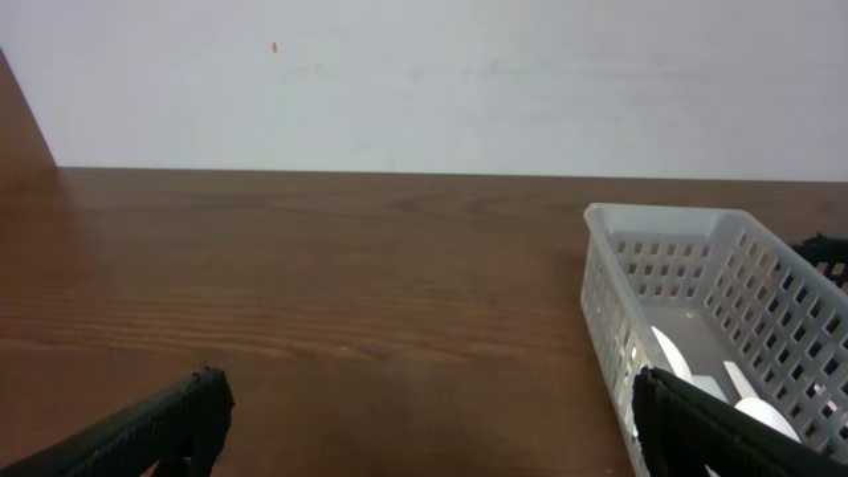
Relative to my fingertips, how far to the side is the white container @ (x=716, y=318)? Answer in a sentence. The arm's lateral step to align the jaws with the white container @ (x=716, y=318) is 23.7 centimetres to the right.
Looking down the gripper's axis, how far ahead of the tips is the white container @ (x=716, y=318)? Answer in a sentence. The fingertips would come level with the white container @ (x=716, y=318) after a forward move of 21.6 centimetres.
